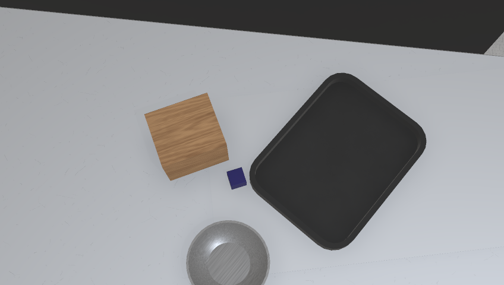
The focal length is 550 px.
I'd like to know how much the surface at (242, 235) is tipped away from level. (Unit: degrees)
50 degrees
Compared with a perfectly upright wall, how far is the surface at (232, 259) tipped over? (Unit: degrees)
90 degrees
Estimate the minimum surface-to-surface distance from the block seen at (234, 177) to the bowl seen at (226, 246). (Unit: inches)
2 inches
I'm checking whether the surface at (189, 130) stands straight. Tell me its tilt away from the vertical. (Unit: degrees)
90 degrees
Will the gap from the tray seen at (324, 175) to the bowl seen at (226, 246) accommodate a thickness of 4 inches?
nope
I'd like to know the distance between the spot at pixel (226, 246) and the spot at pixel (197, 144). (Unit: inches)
6 inches
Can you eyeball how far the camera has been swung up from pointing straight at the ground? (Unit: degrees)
17 degrees
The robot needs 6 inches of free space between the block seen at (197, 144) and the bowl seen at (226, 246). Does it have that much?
nope
